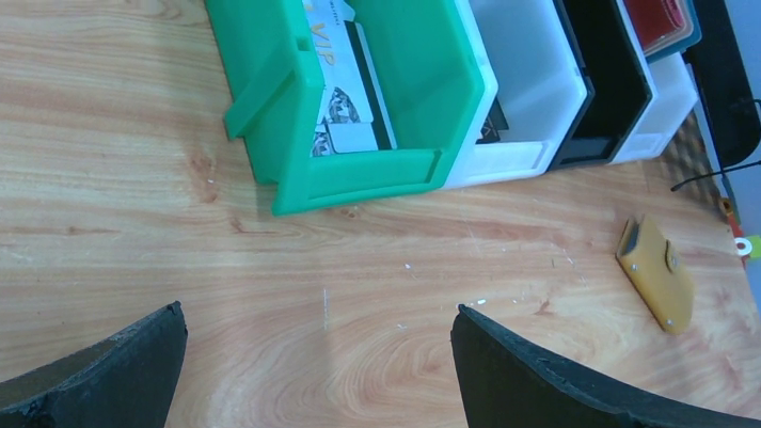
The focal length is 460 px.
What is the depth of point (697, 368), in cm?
48.9
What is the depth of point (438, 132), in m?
0.27
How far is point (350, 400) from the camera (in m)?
0.25
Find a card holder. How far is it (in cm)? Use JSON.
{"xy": [649, 258], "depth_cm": 46.7}
